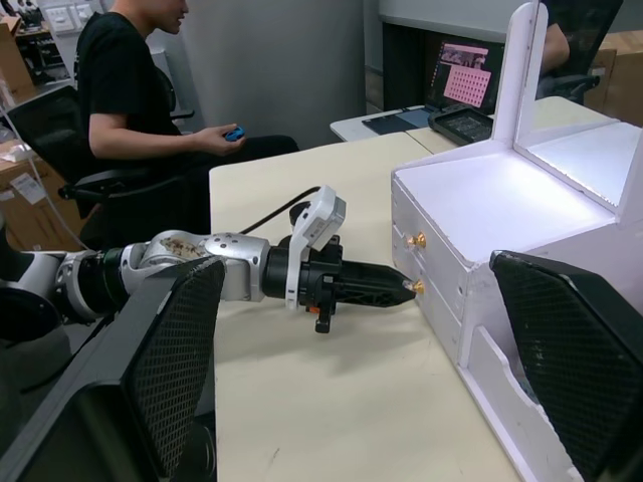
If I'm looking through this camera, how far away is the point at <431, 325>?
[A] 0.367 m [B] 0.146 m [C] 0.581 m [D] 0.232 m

[A]

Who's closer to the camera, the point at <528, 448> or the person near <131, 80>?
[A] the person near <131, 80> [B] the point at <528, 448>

[B]

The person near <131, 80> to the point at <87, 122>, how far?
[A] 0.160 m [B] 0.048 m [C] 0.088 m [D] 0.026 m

[A]

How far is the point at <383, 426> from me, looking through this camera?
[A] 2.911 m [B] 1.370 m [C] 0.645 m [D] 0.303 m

[D]

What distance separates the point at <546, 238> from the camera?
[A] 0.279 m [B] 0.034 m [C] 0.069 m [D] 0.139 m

[A]

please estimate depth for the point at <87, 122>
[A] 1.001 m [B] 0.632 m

[A]

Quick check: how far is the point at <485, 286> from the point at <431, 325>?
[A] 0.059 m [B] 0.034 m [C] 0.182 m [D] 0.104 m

[D]

